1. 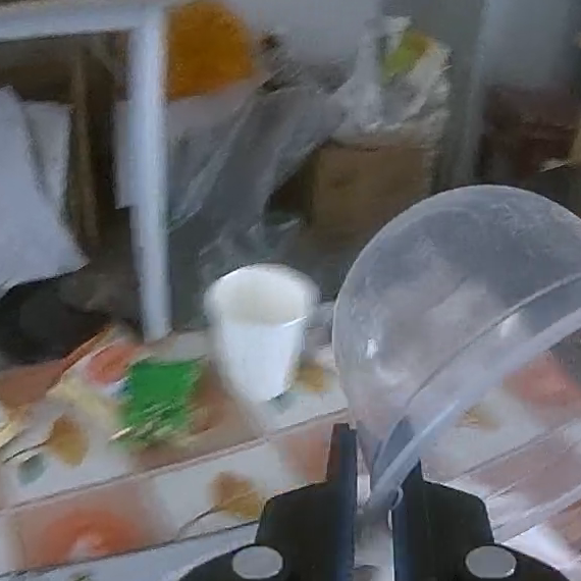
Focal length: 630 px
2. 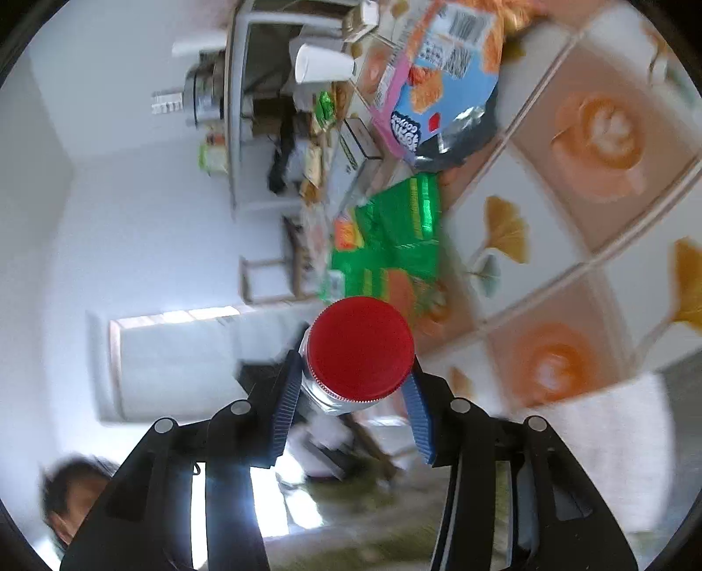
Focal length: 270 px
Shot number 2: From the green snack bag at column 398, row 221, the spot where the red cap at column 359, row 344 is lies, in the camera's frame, 4 centimeters left, 9 centimeters down and 16 centimeters back.
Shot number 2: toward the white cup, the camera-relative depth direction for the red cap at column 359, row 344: farther
